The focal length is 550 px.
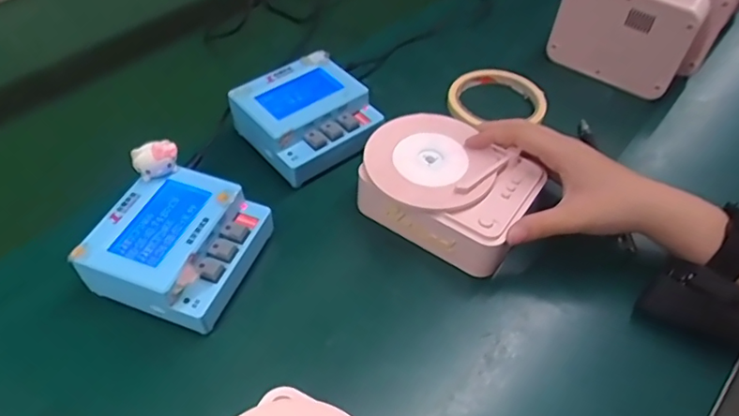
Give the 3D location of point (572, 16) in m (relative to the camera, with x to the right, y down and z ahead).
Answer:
(0.203, -0.192, 0.549)

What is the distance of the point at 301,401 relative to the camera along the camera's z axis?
1.005 feet

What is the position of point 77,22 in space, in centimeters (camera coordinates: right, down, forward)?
(-35.3, -22.4, 66.2)

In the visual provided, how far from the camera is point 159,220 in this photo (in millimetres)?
391

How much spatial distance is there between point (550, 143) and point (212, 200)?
0.824 feet

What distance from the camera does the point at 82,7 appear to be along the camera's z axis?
65.3 cm

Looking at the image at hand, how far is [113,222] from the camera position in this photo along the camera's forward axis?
0.38m

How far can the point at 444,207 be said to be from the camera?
394 millimetres

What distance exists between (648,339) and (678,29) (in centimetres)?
29.7

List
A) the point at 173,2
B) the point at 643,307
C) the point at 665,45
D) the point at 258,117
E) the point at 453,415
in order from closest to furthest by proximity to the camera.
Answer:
the point at 453,415 → the point at 643,307 → the point at 258,117 → the point at 665,45 → the point at 173,2

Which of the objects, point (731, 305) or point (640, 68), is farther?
point (640, 68)

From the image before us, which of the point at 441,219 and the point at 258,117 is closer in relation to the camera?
the point at 441,219

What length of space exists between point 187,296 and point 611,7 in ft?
1.54

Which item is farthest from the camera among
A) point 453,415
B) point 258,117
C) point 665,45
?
point 665,45

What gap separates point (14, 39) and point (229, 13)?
27.9 cm

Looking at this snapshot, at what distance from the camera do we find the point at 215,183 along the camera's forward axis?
0.41 metres

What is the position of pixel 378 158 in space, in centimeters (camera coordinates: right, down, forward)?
(0.7, -3.8, 42.3)

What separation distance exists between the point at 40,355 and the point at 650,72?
59.3 centimetres

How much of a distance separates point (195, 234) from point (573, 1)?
1.382 ft

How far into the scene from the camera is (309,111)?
0.47 m

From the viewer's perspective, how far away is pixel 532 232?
0.38 m

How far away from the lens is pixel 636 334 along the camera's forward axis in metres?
0.39

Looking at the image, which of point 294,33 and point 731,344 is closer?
point 731,344
